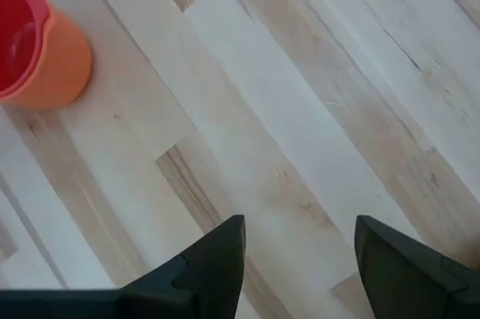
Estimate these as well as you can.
[request] From fingertips to the orange cup at pixel <41, 59>, what's the distance in cm?
[reply] approximately 21.9cm
